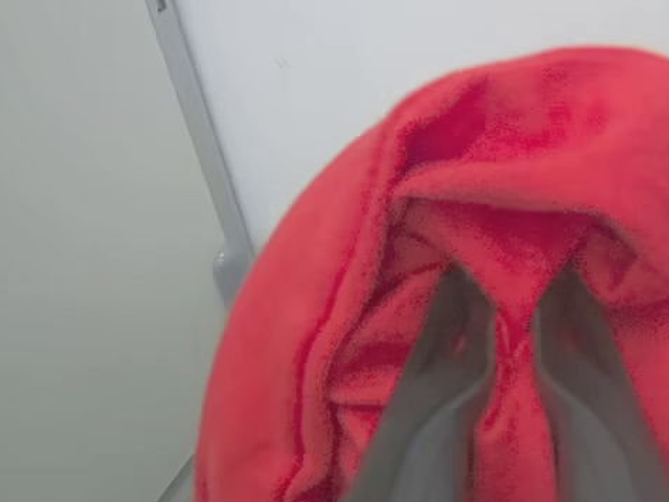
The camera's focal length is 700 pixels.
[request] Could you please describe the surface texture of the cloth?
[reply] The cloth has soft folds and creases, with some grainy-looking patches in the darker areas.
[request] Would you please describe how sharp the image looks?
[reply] The image looks rather soft and slightly blurry, with little fine detail.
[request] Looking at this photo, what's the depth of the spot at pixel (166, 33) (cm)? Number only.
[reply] 64.1
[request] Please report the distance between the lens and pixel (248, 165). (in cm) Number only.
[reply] 77.1
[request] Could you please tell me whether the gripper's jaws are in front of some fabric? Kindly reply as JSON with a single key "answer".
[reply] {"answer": "yes"}
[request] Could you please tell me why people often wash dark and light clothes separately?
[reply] People often separate them so that dye from dark clothes doesn't stain the lighter ones.
